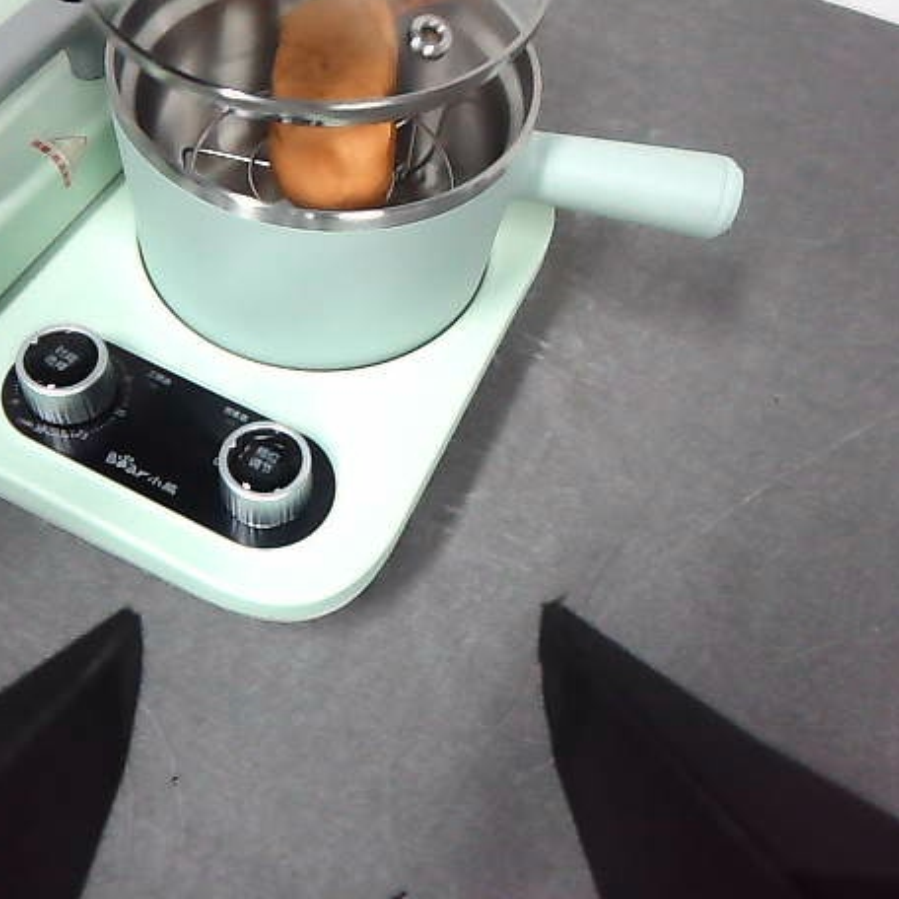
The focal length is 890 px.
The vertical component of the potato at x=336, y=162's offset from the gripper axis, in the wrist image, is 1.7 inches up.
The alignment correction needed for the steamer at x=318, y=247 in the gripper's own frame is 0.3 inches left and 0.8 inches up.
Compared with the jaws, the green cooker at x=375, y=476 is off to the right.
